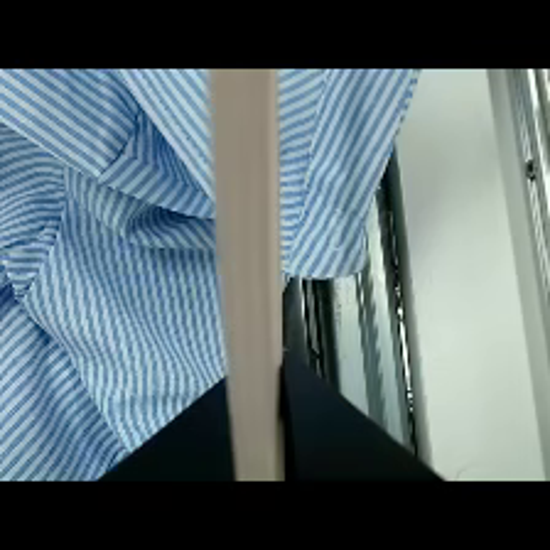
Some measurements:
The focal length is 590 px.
Can you tell me whether point x=123, y=263 or point x=394, y=224 is closer to the camera? Answer in a sentence.

Point x=123, y=263 is nearer the lens.

Tell me if point x=524, y=170 is farther away than point x=364, y=435. (yes/no)

yes

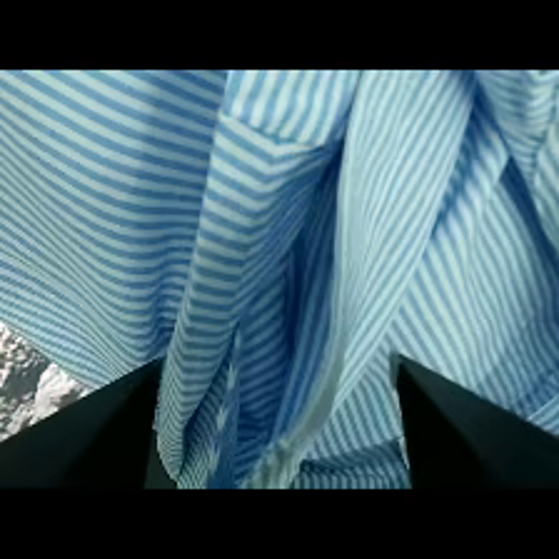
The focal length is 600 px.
Can you tell me whether point x=41, y=413 or point x=43, y=442 is closer to the camera? Answer in a sentence.

Point x=43, y=442 is nearer the lens.

Tell me if point x=28, y=440 is farther away than point x=148, y=378. (yes/no)

no

